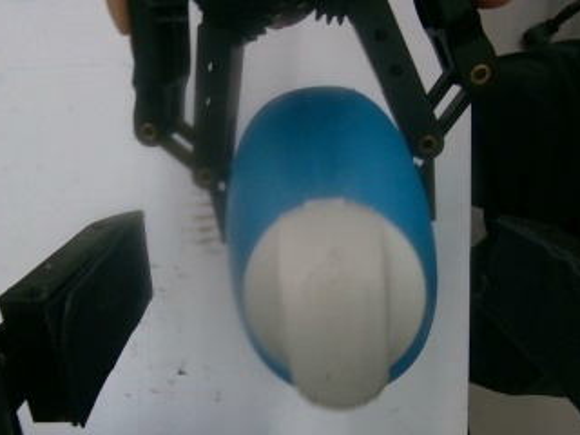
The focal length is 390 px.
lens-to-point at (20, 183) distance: 38.7 centimetres
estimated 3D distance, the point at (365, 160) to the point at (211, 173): 5.5 centimetres
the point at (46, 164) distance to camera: 38.5 centimetres
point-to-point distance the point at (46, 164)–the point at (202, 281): 20.0 centimetres
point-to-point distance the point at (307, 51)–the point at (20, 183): 31.4 centimetres
